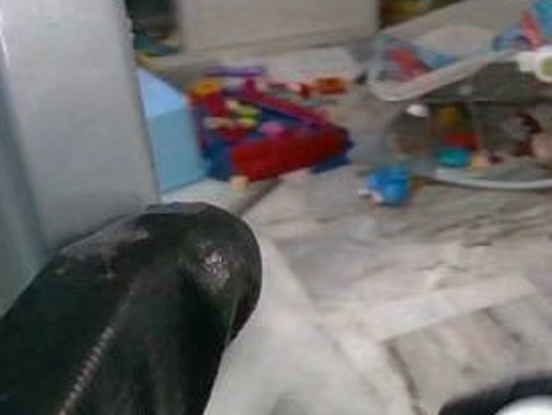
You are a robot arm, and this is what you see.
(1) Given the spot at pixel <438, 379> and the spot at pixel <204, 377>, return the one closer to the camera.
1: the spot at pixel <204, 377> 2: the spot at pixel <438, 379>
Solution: 1
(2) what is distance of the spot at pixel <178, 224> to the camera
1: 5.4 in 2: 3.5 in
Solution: 2
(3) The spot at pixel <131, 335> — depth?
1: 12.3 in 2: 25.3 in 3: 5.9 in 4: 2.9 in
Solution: 4
